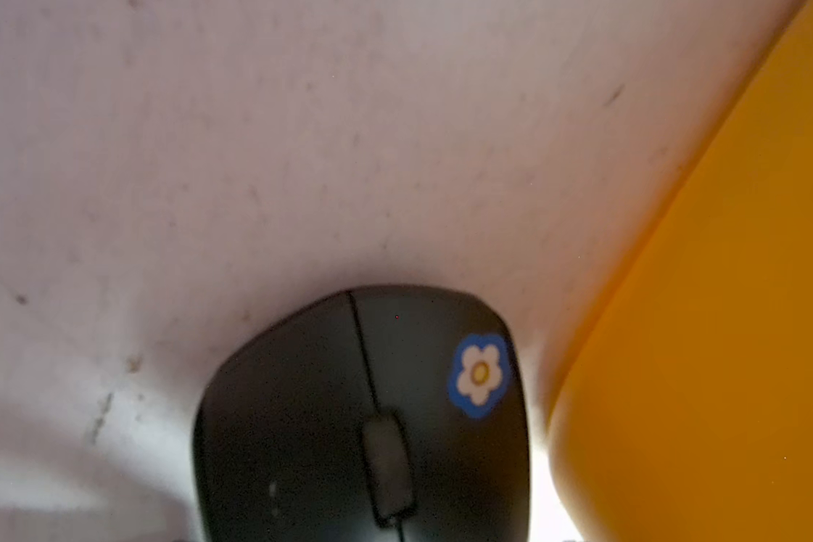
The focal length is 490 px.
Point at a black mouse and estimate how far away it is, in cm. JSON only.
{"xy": [361, 494], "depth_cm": 7.4}
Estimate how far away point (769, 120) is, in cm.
7.9
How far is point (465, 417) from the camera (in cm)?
7.8
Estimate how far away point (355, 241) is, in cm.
7.9
